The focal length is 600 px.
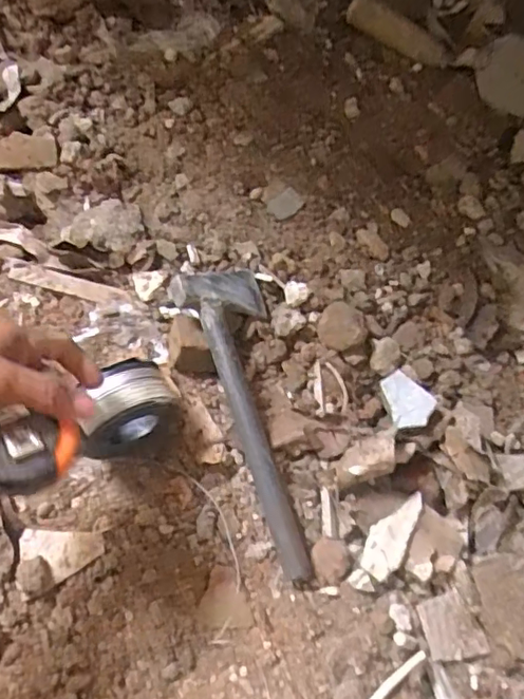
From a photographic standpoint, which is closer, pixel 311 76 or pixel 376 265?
pixel 376 265

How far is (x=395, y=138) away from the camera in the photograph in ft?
2.230

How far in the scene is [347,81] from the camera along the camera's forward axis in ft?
2.338

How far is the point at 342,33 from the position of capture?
0.744 metres

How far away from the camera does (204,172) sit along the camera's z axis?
64.6cm

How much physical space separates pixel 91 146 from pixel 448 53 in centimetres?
43.5

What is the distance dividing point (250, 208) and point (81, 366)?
28.6cm

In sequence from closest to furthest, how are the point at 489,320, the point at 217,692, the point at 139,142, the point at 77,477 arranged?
the point at 217,692
the point at 77,477
the point at 489,320
the point at 139,142

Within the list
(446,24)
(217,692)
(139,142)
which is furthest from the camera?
(446,24)

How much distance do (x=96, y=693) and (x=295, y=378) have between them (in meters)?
0.304

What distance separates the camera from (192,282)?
0.536 m

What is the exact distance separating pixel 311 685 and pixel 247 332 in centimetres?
30.5

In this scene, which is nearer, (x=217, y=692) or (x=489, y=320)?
(x=217, y=692)

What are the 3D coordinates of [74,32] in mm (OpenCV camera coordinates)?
(-216, -366, 700)

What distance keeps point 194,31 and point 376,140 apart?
24.9 centimetres

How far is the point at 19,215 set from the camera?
64.3 centimetres

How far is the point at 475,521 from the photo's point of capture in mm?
531

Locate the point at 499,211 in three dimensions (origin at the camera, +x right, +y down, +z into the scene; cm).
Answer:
(25.1, -14.5, 63.2)

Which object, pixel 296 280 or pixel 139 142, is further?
pixel 139 142

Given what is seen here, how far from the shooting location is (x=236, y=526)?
507 mm

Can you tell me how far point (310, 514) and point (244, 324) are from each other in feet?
0.630

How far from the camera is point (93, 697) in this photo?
1.432 ft

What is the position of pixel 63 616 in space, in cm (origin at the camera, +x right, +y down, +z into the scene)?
(-15.3, 20.6, 45.9)
